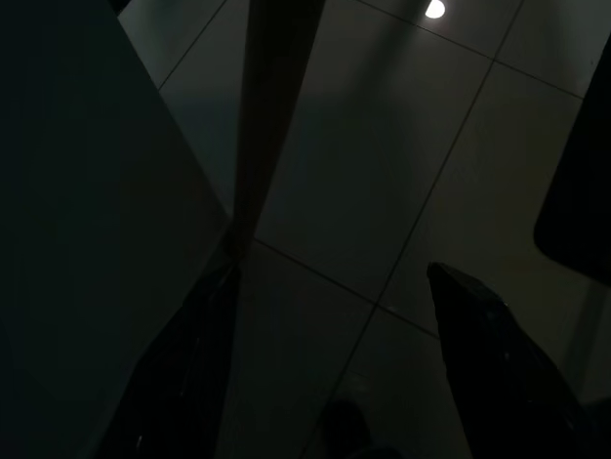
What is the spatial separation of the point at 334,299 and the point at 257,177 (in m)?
0.361

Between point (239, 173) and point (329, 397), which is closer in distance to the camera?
point (239, 173)

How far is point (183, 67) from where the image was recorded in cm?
84.3

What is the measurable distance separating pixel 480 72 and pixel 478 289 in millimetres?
885

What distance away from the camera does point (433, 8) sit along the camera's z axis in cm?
85.9

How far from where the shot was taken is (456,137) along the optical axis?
2.619ft

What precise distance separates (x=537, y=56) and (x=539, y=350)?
972 millimetres

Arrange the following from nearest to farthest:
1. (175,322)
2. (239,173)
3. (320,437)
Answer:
(175,322) < (239,173) < (320,437)

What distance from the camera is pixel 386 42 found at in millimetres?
845

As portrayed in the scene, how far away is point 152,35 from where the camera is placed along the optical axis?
85.8cm

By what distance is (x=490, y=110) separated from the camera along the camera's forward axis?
2.661ft

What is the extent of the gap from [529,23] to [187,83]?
75.8cm

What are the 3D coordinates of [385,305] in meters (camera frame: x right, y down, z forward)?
(0.142, 0.135, 0.698)

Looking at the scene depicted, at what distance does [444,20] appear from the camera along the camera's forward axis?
853 mm

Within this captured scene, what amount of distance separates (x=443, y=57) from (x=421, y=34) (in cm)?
7.1

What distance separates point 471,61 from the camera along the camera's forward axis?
32.81 inches

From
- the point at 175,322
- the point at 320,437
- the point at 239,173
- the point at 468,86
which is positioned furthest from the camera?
the point at 468,86

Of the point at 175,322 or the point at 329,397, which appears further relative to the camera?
the point at 329,397

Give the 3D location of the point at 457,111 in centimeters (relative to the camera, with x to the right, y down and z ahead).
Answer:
(31.7, -24.5, 81.1)

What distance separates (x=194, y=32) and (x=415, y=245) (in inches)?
25.94

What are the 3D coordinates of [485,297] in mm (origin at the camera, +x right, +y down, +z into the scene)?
(39, 15, 84)

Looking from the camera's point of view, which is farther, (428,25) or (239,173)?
(428,25)

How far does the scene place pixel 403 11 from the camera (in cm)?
85.9
